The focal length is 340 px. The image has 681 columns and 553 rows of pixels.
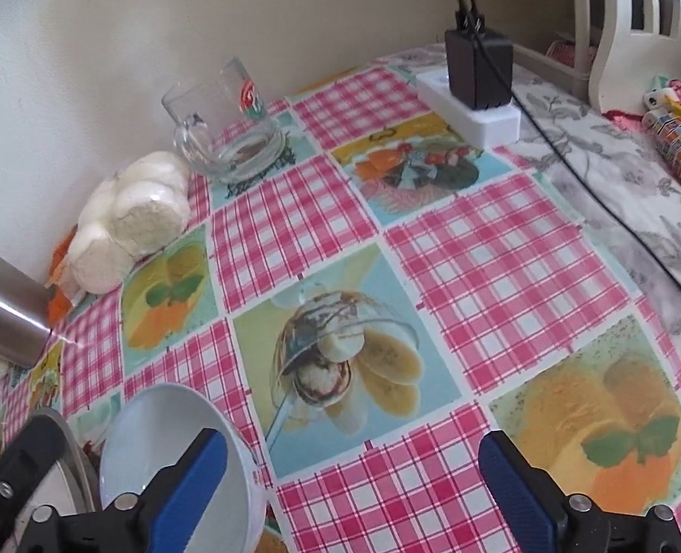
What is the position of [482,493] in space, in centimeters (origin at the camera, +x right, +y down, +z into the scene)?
(7.0, 10.3, 12.7)

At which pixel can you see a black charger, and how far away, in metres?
[479,70], 0.202 metres

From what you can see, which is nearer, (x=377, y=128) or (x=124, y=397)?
(x=124, y=397)

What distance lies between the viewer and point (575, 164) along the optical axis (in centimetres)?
21.6

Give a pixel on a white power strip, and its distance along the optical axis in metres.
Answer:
(489, 127), 0.232 metres

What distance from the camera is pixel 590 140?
22.7cm

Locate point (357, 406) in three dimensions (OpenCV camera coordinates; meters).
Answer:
(0.009, 0.070, 0.171)

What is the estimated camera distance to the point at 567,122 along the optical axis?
0.25 metres

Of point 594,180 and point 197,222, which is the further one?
point 197,222

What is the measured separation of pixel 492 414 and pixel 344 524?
9.6 cm

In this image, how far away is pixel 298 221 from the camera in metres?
0.26

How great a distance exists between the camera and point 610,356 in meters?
0.14

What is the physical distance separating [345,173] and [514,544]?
0.28 metres

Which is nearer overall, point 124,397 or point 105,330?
point 124,397

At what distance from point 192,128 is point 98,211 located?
0.15 m

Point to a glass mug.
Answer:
(224, 122)

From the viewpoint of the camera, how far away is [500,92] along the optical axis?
0.718ft

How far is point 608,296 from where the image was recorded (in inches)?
6.21

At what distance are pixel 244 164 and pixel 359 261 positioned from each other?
170mm

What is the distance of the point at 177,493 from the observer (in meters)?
0.07
